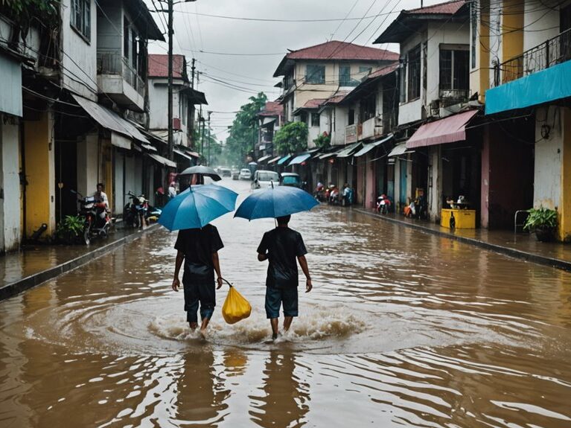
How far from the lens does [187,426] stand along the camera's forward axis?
4693mm

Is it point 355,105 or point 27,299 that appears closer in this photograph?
point 27,299

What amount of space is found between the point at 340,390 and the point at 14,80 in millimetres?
9519

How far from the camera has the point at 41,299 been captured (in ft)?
32.4

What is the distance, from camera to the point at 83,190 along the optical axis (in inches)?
768

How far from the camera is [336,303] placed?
955cm

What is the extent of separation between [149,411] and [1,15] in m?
10.8

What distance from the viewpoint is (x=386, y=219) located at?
28824 millimetres

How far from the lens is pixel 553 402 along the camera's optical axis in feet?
16.7

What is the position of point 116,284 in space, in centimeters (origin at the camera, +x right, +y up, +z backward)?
(-298, -125, -1141)

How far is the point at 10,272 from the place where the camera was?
11.5 m

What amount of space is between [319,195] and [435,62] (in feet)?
78.6

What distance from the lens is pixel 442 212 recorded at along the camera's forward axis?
23487 mm

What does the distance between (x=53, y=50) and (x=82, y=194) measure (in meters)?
4.84

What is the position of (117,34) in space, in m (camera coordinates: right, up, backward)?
(-6.09, 6.50, -23.41)

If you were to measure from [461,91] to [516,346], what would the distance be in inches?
784

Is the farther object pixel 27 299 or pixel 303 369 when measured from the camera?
pixel 27 299

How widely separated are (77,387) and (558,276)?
9.61 m

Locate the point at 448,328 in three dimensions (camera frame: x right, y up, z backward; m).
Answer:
(2.01, -1.41, -7.79)

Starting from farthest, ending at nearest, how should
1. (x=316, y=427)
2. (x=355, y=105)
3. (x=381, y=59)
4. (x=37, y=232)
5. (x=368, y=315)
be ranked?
(x=381, y=59) → (x=355, y=105) → (x=37, y=232) → (x=368, y=315) → (x=316, y=427)

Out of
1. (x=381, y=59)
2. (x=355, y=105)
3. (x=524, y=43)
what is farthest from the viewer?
(x=381, y=59)

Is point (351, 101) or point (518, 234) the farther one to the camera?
point (351, 101)

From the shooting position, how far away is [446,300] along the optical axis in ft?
31.8
